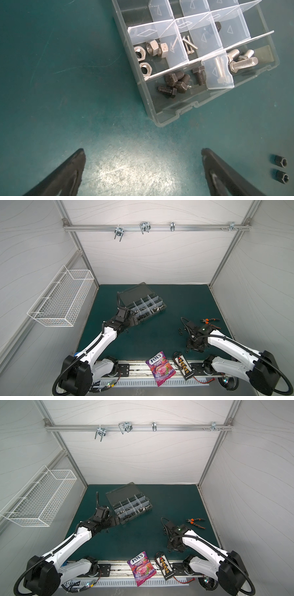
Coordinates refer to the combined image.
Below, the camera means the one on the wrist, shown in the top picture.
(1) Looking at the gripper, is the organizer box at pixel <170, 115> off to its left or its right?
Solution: right
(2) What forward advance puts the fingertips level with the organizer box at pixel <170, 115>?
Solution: 8.2 cm
